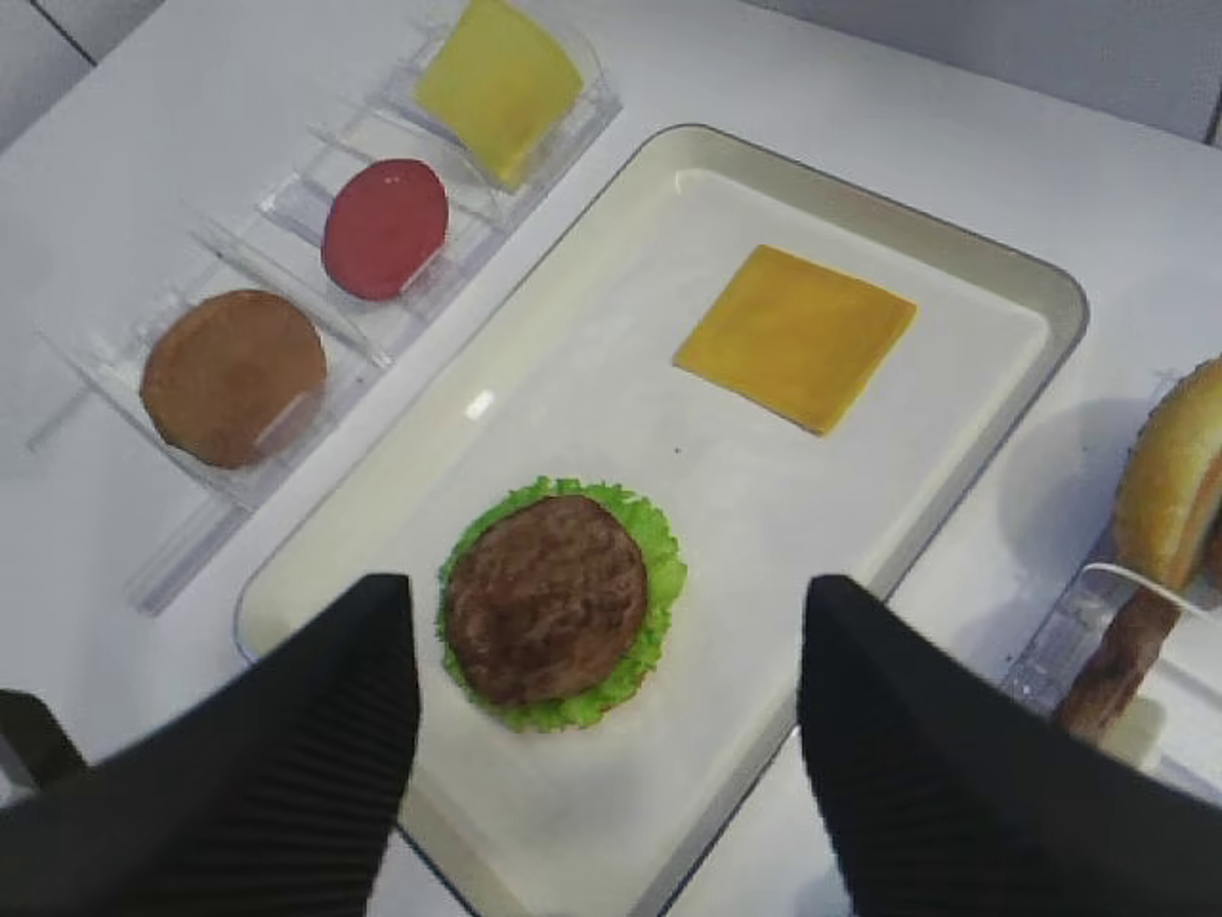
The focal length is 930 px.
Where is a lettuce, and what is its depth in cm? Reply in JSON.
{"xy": [579, 711], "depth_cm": 38.8}
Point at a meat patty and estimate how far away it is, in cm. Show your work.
Pixel: (548, 593)
Edge pixels: (455, 651), (641, 553)
Size in the image = √((641 − 455)² + (651 − 553)²) = 210 px
Actual size ≈ 8.9 cm
Distance from the camera = focal length × actual size ÷ size in the image = 930 × 8.9 ÷ 210 = 39.4 cm
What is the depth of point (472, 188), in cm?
58.7
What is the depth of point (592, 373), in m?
0.495
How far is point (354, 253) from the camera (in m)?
0.512
